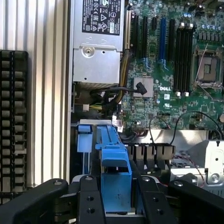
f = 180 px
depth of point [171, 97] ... 43.2 centimeters
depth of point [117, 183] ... 11.6 centimeters
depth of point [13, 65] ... 35.0 centimeters
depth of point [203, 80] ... 44.2 centimeters
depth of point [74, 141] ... 26.8 centimeters
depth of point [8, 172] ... 35.1 centimeters
